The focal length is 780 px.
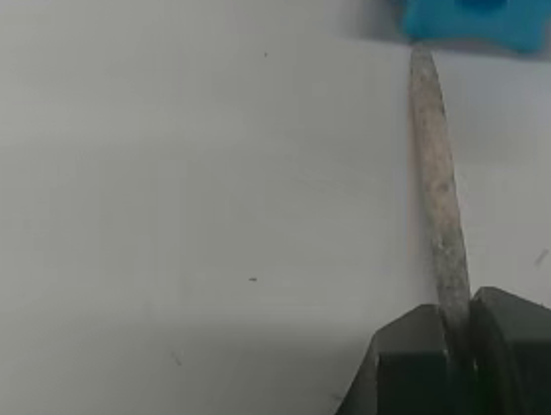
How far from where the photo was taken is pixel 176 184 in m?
0.13

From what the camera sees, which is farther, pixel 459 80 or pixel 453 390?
pixel 459 80

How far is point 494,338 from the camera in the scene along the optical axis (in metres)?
0.08

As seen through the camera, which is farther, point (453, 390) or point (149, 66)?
point (149, 66)

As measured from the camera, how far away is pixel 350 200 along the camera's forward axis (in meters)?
0.12

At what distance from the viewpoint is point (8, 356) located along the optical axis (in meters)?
0.12

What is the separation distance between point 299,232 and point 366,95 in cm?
2.5

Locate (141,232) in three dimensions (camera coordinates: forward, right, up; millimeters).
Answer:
(125, -21, -4)

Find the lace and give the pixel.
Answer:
(443, 206)

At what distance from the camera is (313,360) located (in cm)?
11.4

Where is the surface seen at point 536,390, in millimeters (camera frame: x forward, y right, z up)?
(69, 24, -17)

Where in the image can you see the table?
[58,174]

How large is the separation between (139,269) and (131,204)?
0.035ft

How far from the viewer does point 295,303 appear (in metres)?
0.12

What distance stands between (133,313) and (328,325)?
3.0cm

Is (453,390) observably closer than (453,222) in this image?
Yes

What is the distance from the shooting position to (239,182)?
0.13 metres

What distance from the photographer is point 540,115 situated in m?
0.12
